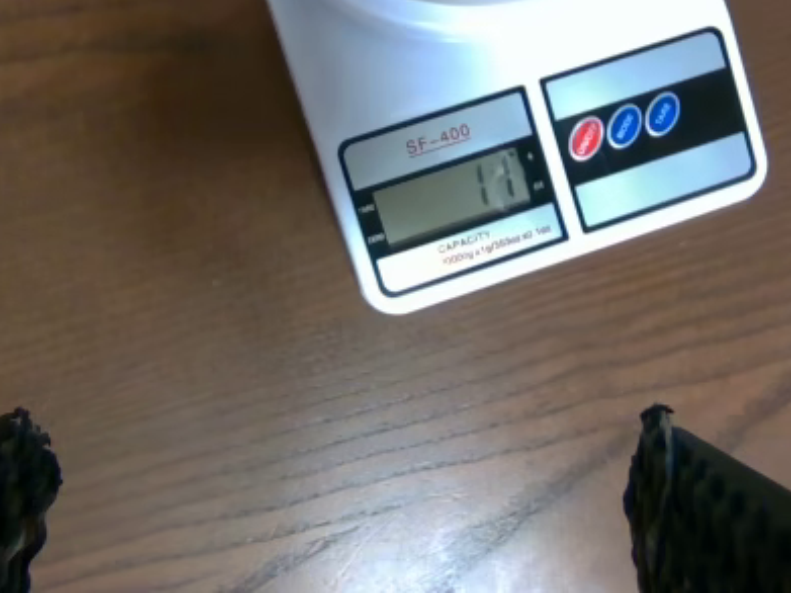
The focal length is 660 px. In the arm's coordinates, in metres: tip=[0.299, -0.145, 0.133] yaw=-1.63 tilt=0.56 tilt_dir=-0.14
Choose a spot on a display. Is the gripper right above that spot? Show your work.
Display: pixel (474, 189)
Going straight down, the gripper lands at: (324, 365)
Error right in the image ~ 0.049 m
Error up in the image ~ 0.061 m
Image right, in the arm's axes = (cos(yaw), sin(yaw)) = (cos(-1.63), sin(-1.63)) = (-0.059, -0.998)
Image up, in the arm's axes = (-sin(yaw), cos(yaw)) = (0.998, -0.059)
Move = error right * image right + error up * image up = 0.049 * (-0.059, -0.998) + 0.061 * (0.998, -0.059) = (0.058, -0.053) m
New position = tip + move = (0.299, -0.145) + (0.058, -0.053) = (0.357, -0.198) m
Length of the move = sqrt(0.058**2 + (-0.053)**2) = 0.079 m
Lined up (within 0.02 m)? 0.079 >= 0.02, so no
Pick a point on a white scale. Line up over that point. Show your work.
White scale: pixel (533, 126)
Going straight down, the gripper lands at: (324, 365)
Error right in the image ~ 0.070 m
Error up in the image ~ 0.082 m
Image right, in the arm's axes = (cos(yaw), sin(yaw)) = (cos(-1.63), sin(-1.63)) = (-0.059, -0.998)
Image up, in the arm's axes = (-sin(yaw), cos(yaw)) = (0.998, -0.059)
Move = error right * image right + error up * image up = 0.070 * (-0.059, -0.998) + 0.082 * (0.998, -0.059) = (0.078, -0.075) m
New position = tip + move = (0.299, -0.145) + (0.078, -0.075) = (0.377, -0.220) m
Length of the move = sqrt(0.078**2 + (-0.075)**2) = 0.108 m
Already lined up (within 0.02 m)? 0.108 >= 0.02, so no
